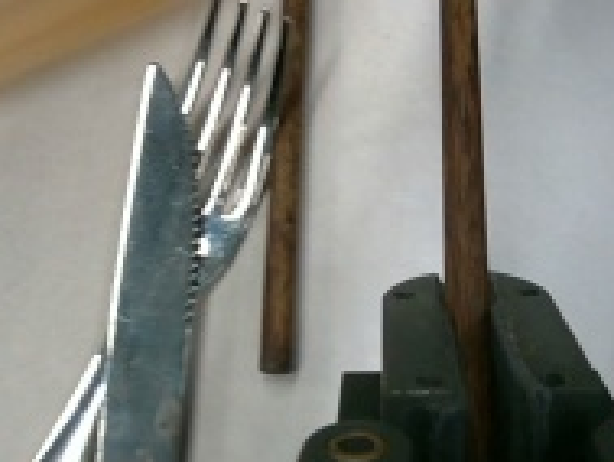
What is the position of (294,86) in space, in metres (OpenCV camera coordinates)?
(-0.002, -0.032, 0.165)

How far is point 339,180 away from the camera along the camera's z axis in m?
0.159

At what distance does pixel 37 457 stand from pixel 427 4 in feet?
0.433

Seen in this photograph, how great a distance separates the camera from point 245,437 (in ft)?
0.466

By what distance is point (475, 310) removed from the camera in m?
0.095

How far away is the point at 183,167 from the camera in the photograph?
0.156 metres

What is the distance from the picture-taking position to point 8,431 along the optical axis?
0.143 m

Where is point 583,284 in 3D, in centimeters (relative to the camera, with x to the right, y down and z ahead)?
(6.2, 1.2, 15.1)

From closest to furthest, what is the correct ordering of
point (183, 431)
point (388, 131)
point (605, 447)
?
point (605, 447)
point (183, 431)
point (388, 131)

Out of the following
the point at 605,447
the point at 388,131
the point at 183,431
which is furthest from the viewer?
the point at 388,131

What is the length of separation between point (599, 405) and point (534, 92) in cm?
11.1

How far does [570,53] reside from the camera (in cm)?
17.0

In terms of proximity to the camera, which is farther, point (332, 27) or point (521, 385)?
point (332, 27)

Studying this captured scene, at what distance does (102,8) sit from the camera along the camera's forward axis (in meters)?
0.161

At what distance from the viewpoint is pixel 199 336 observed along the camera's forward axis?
0.489ft

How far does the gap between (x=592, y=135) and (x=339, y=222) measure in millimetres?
65

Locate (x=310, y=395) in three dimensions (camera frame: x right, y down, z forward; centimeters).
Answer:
(0.1, 3.4, 14.4)

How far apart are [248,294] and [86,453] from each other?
0.044 m

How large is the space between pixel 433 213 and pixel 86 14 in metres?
0.086

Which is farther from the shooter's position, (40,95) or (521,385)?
(40,95)

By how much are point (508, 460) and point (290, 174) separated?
0.297 feet

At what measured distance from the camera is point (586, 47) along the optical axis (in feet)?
0.559

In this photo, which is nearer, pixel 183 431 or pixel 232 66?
pixel 183 431
